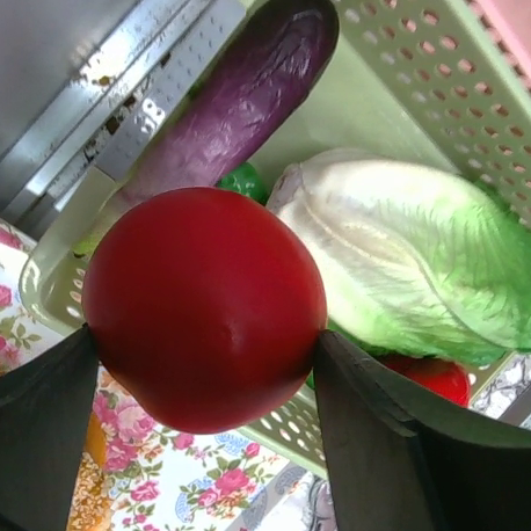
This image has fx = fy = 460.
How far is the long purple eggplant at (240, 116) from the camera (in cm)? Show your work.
True size ≈ 3.8 cm
Opposite edges: (202, 86), (267, 137)
Apparent size = √((267 - 202)² + (137 - 86)²) = 83 px
Depth = focal length × true size / apparent size = 460 × 3.8 / 83 = 21.1 cm
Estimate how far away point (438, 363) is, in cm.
27.9
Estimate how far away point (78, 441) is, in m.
0.124
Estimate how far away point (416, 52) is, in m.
0.222
